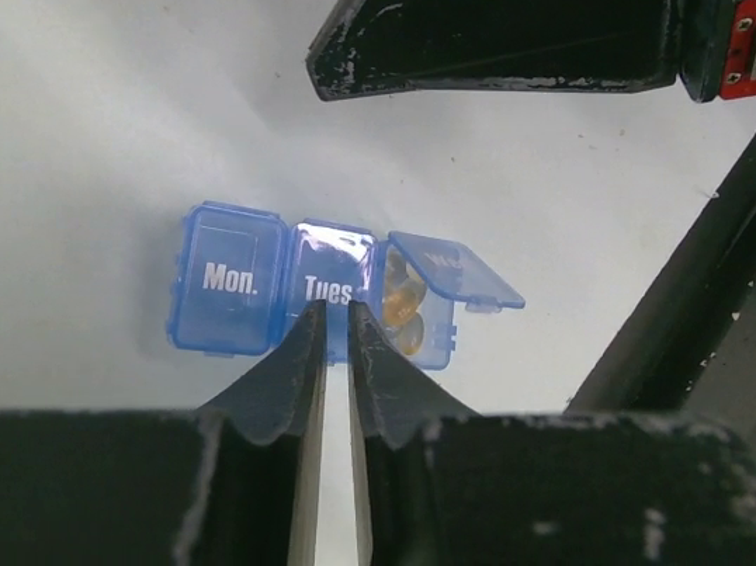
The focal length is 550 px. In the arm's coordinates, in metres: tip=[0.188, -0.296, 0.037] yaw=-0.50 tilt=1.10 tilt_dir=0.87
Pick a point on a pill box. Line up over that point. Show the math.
Pill box: pixel (250, 271)
Going straight down, the gripper lands at: (326, 300)
Gap right in the image ≈ -0.022 m
Gap up in the image ≈ 0.007 m
Image right, in the arm's axes = (cos(yaw), sin(yaw)) = (cos(-0.50), sin(-0.50)) = (0.878, -0.479)
Image up, in the arm's axes = (-sin(yaw), cos(yaw)) = (0.479, 0.878)
Move = gap right * image right + gap up * image up = -0.022 * (0.878, -0.479) + 0.007 * (0.479, 0.878) = (-0.016, 0.017) m
New position = tip + move = (0.188, -0.296) + (-0.016, 0.017) = (0.172, -0.279) m
Length of the move = sqrt((-0.016)^2 + 0.017^2) = 0.023 m
Lined up before the move (within 0.02 m)? 0.023 >= 0.02, so no
